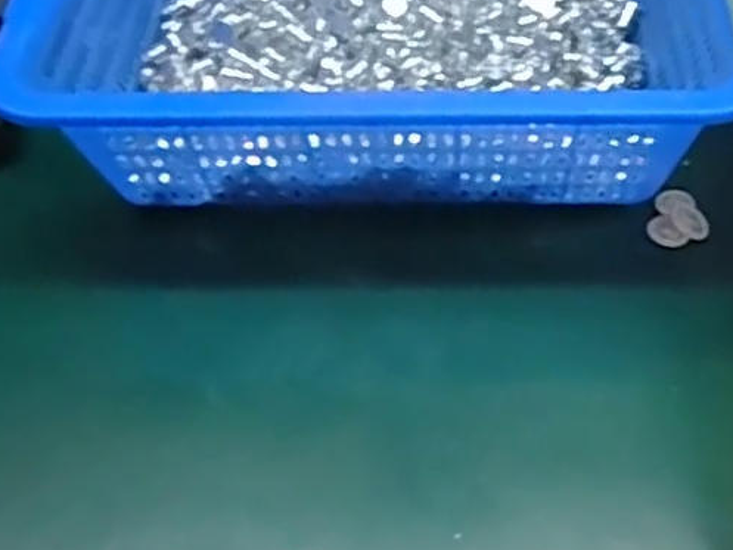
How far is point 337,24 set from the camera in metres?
0.54

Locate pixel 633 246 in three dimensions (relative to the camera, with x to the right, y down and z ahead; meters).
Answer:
(0.139, -0.015, 0.470)

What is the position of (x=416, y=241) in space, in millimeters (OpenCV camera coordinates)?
(29, -20, 511)

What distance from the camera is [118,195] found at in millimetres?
494

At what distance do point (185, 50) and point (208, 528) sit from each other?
0.852ft

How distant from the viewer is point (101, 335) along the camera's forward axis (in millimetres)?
461

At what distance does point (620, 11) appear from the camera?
20.51 inches

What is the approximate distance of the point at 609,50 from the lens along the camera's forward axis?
0.50 metres

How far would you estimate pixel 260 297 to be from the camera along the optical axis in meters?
0.46

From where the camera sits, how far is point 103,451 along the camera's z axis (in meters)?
0.43

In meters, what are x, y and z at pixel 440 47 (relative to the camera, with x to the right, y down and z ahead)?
(0.042, -0.128, 0.506)

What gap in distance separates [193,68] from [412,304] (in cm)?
19.2

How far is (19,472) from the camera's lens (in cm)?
42.8

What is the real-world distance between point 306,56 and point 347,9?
0.04 m

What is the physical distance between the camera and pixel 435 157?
43.4cm

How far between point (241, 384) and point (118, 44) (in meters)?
0.20

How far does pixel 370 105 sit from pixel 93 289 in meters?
0.18
